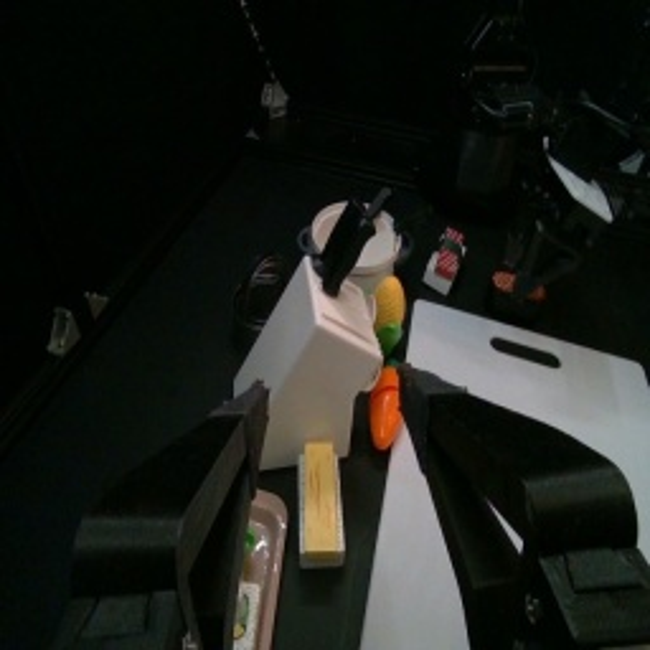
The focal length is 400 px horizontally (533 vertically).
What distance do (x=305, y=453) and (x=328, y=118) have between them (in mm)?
652

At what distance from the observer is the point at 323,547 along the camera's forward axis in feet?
1.065

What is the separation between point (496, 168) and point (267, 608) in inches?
21.65

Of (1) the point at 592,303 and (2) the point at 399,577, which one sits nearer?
(2) the point at 399,577

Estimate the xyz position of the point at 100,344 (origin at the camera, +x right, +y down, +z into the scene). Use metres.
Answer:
(-0.274, 0.015, 0.480)

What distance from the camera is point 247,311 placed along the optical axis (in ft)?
1.626

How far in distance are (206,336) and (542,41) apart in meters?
0.681

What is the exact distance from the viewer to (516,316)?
1.748 feet

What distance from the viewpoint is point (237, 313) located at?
1.595 feet

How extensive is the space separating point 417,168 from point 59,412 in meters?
0.643

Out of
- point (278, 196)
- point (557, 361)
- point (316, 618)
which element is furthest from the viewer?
point (278, 196)

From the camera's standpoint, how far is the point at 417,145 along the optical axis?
808 millimetres

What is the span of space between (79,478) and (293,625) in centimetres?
23.3

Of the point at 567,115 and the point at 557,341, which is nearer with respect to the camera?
the point at 567,115

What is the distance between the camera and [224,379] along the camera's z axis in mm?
457

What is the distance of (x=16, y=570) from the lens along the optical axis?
0.332 meters

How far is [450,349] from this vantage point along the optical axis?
19.49 inches

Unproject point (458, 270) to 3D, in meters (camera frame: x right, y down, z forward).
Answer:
(0.189, -0.062, 0.571)

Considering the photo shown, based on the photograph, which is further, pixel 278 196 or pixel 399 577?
pixel 278 196

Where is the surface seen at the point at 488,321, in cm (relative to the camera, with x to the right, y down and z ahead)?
(21.6, -0.7, 52.8)

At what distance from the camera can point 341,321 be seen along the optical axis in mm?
331

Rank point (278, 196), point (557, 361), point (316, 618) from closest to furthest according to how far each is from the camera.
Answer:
1. point (316, 618)
2. point (557, 361)
3. point (278, 196)

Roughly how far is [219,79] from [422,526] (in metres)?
0.646
